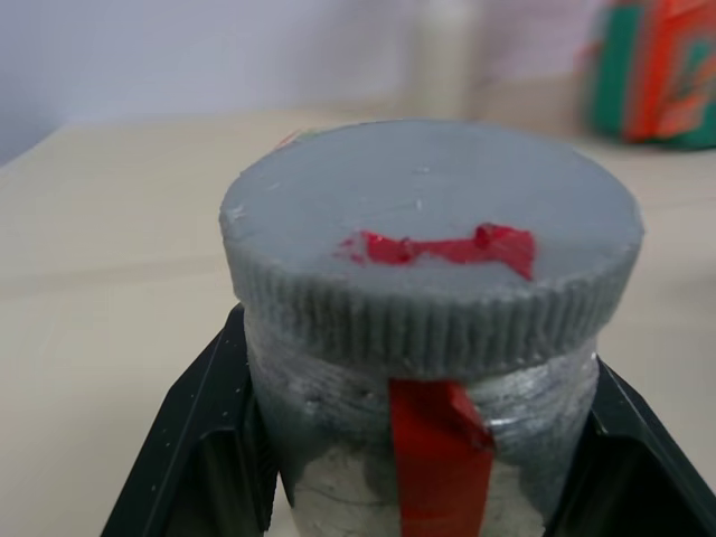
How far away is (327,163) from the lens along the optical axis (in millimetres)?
64

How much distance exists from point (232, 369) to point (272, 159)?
32mm

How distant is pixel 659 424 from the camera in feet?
0.202

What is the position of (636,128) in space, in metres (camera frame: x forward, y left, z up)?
(0.366, -0.235, 0.119)

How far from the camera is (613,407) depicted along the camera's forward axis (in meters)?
0.063

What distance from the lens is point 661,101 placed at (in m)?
0.345

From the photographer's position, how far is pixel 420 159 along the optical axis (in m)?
0.065

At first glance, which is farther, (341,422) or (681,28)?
(681,28)

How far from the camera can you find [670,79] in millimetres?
336

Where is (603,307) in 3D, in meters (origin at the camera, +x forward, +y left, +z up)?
(0.054, -0.030, -0.005)

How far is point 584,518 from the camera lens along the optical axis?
0.064 m

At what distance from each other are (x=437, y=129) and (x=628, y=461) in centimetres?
5.6

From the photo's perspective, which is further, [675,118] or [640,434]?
[675,118]

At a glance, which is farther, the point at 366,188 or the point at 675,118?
the point at 675,118

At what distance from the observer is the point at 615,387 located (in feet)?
0.217

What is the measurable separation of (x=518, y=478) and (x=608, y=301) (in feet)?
0.083

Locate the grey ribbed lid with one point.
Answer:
(432,241)
